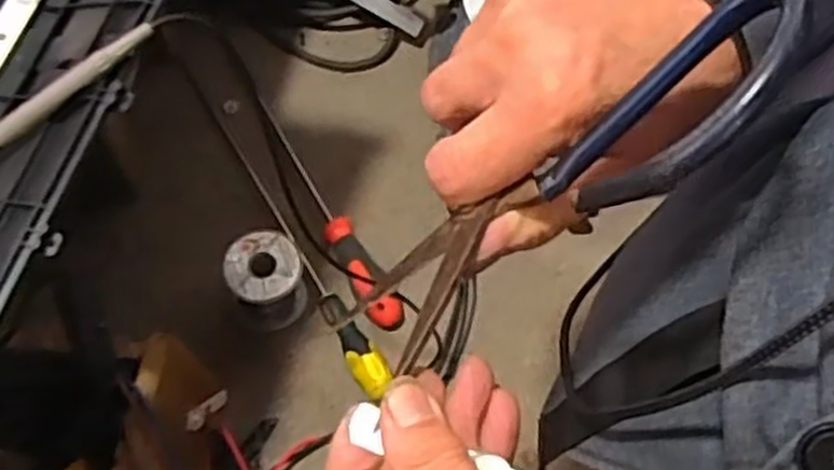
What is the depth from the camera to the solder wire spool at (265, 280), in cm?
68.3
